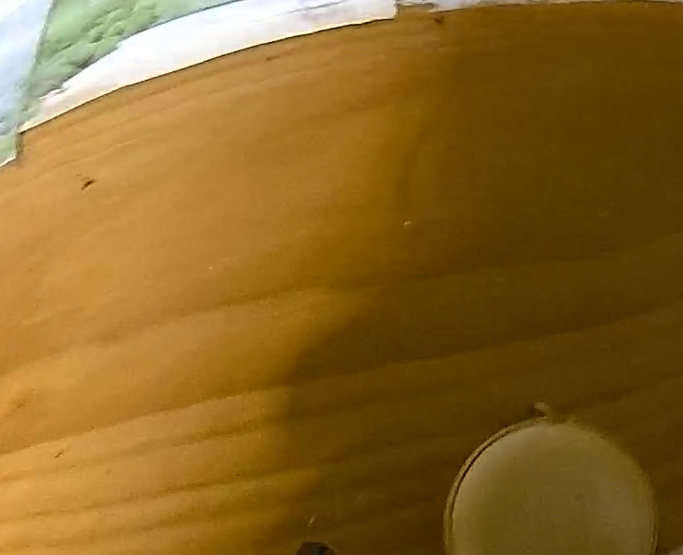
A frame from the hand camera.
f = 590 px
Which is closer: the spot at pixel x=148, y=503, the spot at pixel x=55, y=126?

the spot at pixel x=148, y=503

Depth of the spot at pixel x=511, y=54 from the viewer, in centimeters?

19.0 centimeters

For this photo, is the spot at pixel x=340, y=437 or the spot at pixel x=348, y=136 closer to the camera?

the spot at pixel x=340, y=437

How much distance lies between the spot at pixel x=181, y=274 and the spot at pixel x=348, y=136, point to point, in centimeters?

6.6 centimeters

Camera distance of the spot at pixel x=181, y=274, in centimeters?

17.4 centimeters

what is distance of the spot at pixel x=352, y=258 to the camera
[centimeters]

16.8 centimeters

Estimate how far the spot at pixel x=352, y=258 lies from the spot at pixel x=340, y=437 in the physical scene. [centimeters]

5.0 centimeters

